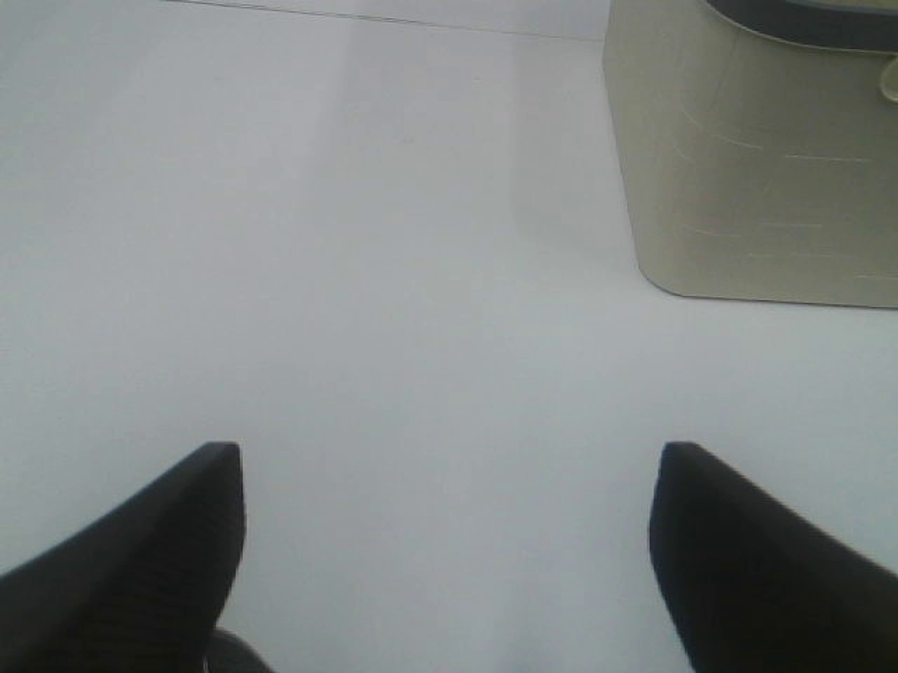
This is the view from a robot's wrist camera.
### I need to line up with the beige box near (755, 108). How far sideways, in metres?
Approximately 0.156 m right.

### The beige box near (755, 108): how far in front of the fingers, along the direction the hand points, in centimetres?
About 25.7 cm along the axis.

